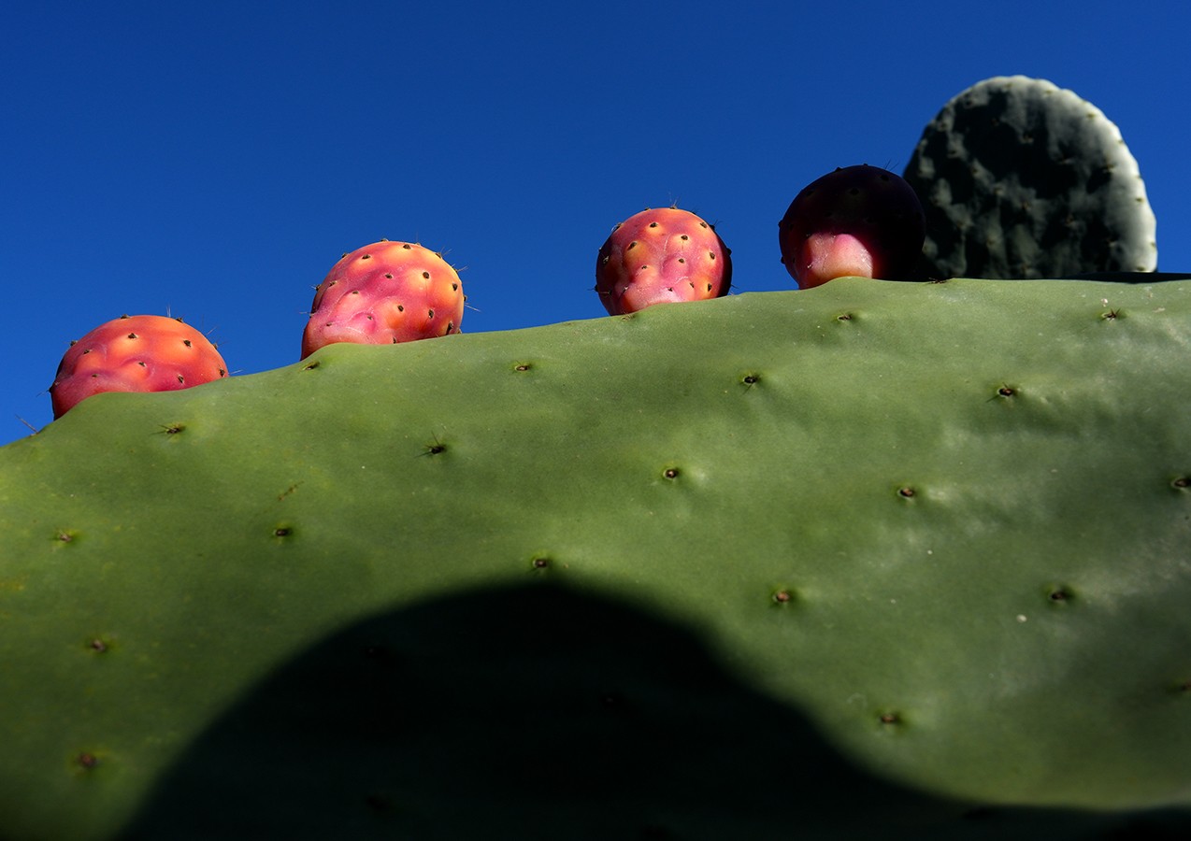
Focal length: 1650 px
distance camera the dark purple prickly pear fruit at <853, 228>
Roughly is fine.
I'd say 0.56 metres.

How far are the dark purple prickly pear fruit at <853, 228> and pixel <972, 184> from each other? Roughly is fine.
My estimate is 0.17 metres.

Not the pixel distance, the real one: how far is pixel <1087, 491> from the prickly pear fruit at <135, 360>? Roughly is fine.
roughly 0.29 metres

